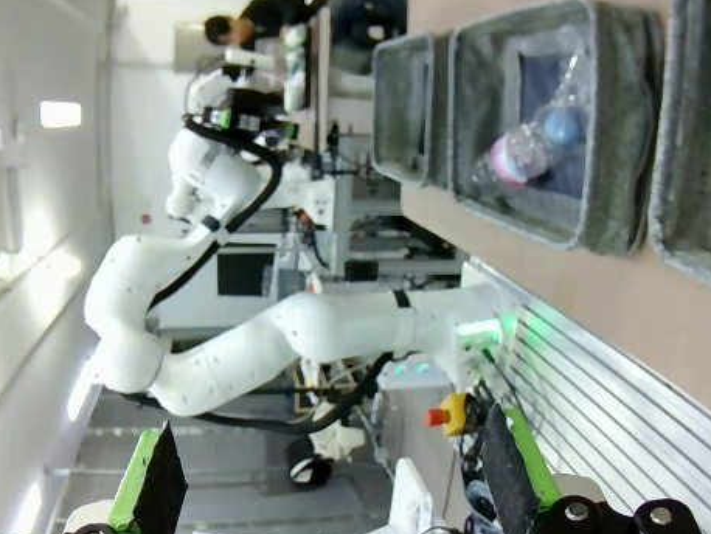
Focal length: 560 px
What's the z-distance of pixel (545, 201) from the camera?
about 0.62 m
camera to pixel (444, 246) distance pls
about 2.86 m
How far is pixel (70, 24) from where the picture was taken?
about 4.32 m
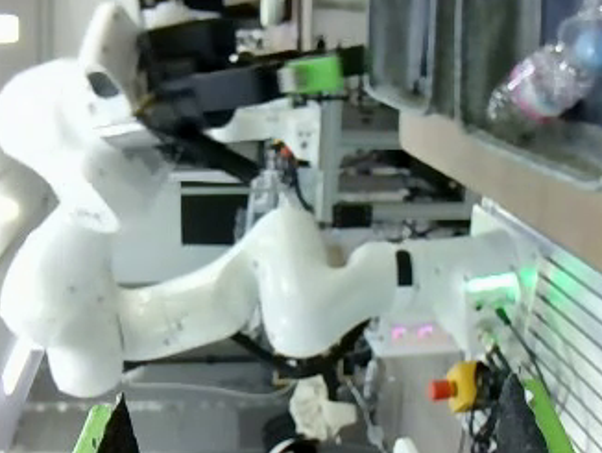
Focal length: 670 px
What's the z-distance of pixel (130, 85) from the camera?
about 0.49 m
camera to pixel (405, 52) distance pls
about 1.02 m
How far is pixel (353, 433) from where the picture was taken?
about 4.25 m
